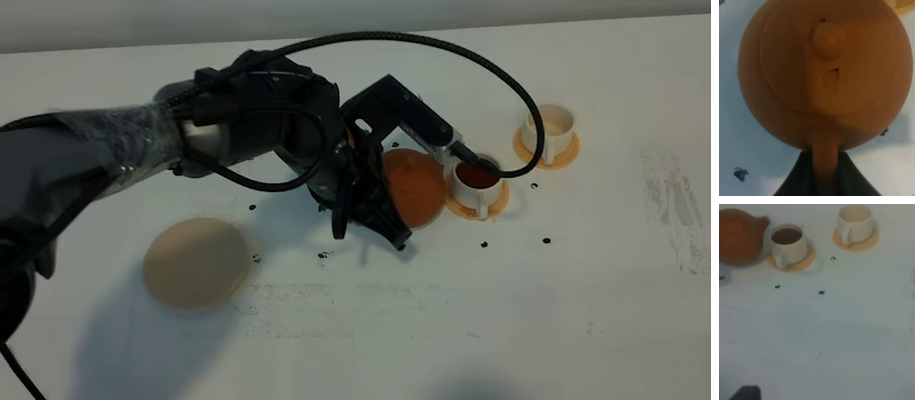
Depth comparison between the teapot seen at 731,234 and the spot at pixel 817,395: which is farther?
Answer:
The teapot seen at 731,234
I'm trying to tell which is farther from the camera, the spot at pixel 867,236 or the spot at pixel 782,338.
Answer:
The spot at pixel 867,236
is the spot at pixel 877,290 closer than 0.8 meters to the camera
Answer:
Yes
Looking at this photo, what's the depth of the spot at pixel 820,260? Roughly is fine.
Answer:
0.53 meters
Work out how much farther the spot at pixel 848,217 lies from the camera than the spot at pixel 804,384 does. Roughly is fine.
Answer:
0.16 meters
